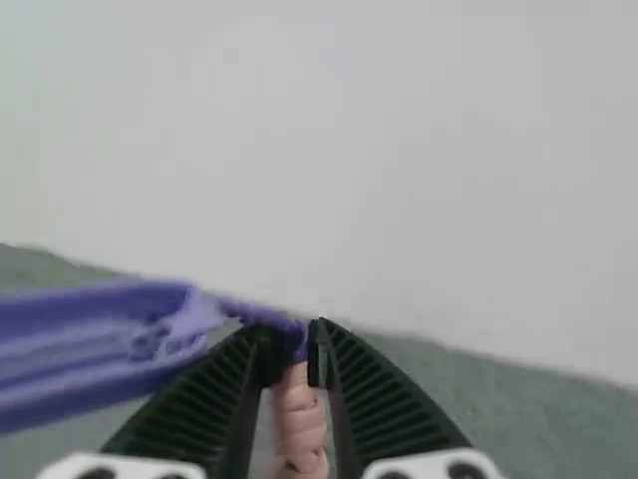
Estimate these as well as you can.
point (x=461, y=142) depth estimate: 40.3 centimeters
closest to lens, point (x=114, y=261) or point (x=43, y=441): point (x=43, y=441)
point (x=95, y=118) depth estimate: 42.2 centimeters
measured distance point (x=114, y=261) to point (x=461, y=142): 37.0 centimeters
camera range to point (x=307, y=147): 41.6 centimeters
point (x=576, y=194) observed depth: 41.1 centimeters
